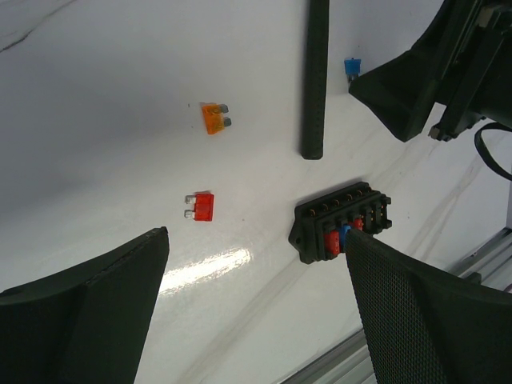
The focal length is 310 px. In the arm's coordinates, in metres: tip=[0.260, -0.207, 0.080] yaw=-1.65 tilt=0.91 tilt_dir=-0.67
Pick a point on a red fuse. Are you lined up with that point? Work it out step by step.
Red fuse: at (202, 212)
Going straight down, the gripper lands at: (181, 206)
Offset right in the image ≈ 0.013 m
Offset up in the image ≈ -0.005 m
Image right, in the arm's axes = (cos(yaw), sin(yaw)) = (cos(-1.65), sin(-1.65)) = (-0.079, -0.997)
Image up, in the arm's axes = (-sin(yaw), cos(yaw)) = (0.997, -0.079)
Move = offset right × image right + offset up × image up = 0.013 × (-0.079, -0.997) + (-0.005) × (0.997, -0.079) = (-0.006, -0.013) m
New position = tip + move = (0.260, -0.207) + (-0.006, -0.013) = (0.254, -0.220) m
Length of the move = √((-0.006)² + (-0.013)²) = 0.014 m
Lined up (within 0.02 m)? 0.014 < 0.02, so yes
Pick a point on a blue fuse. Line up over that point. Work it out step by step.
Blue fuse: at (353, 64)
Going straight down, the gripper lands at: (181, 206)
Offset right in the image ≈ 0.166 m
Offset up in the image ≈ 0.111 m
Image right, in the arm's axes = (cos(yaw), sin(yaw)) = (cos(-1.65), sin(-1.65)) = (-0.079, -0.997)
Image up, in the arm's axes = (-sin(yaw), cos(yaw)) = (0.997, -0.079)
Move = offset right × image right + offset up × image up = 0.166 × (-0.079, -0.997) + 0.111 × (0.997, -0.079) = (0.098, -0.174) m
New position = tip + move = (0.260, -0.207) + (0.098, -0.174) = (0.358, -0.381) m
Length of the move = √(0.098² + (-0.174)²) = 0.200 m
Lined up before moving (within 0.02 m)? 0.200 ≥ 0.02, so no
